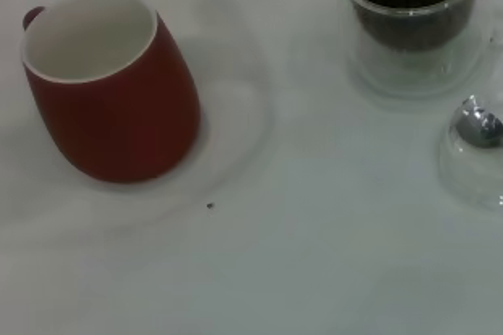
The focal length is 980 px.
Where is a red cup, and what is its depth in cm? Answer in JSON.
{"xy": [105, 68], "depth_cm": 57.2}
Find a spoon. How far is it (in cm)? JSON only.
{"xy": [479, 128], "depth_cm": 59.5}
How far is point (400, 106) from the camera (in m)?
0.62
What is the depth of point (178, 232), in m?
0.58
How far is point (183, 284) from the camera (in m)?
0.56
